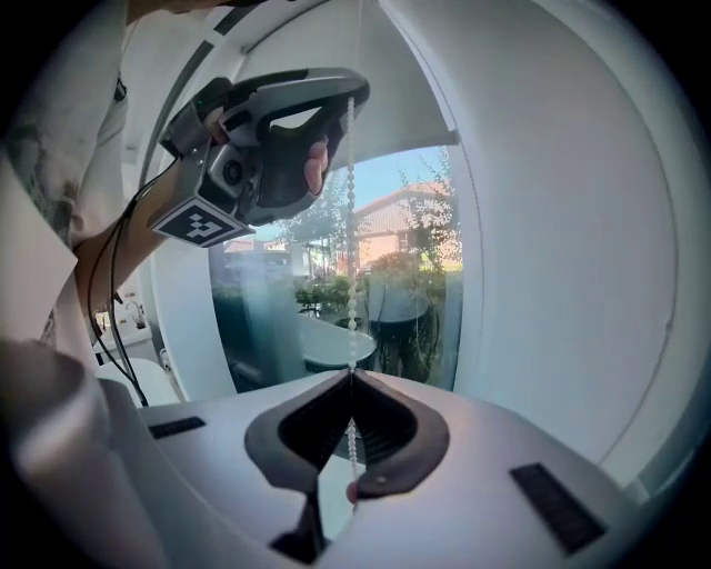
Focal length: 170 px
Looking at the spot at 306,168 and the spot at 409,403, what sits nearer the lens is the spot at 409,403.
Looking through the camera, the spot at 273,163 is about 0.096 meters away.
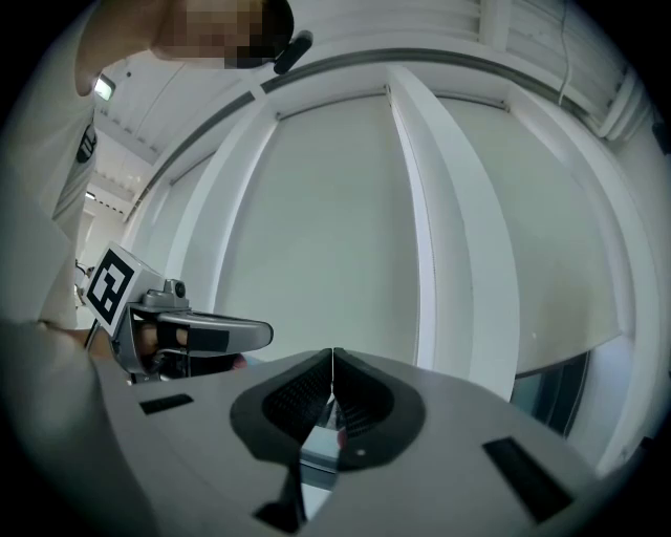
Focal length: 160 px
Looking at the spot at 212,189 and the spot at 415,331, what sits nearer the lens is the spot at 415,331.
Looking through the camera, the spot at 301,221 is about 0.513 meters away.
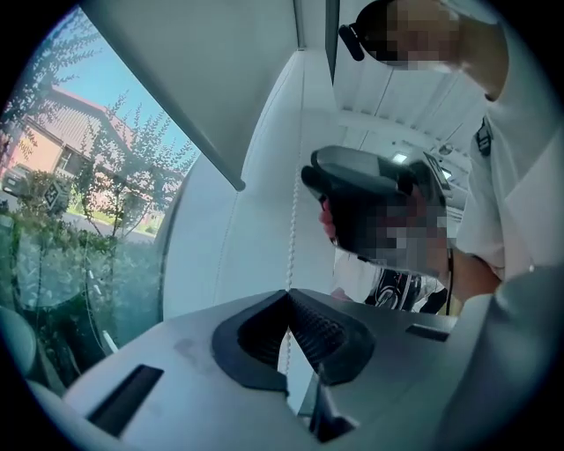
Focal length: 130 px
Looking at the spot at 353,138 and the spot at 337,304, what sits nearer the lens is the spot at 337,304.
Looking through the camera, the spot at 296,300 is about 0.083 meters away.
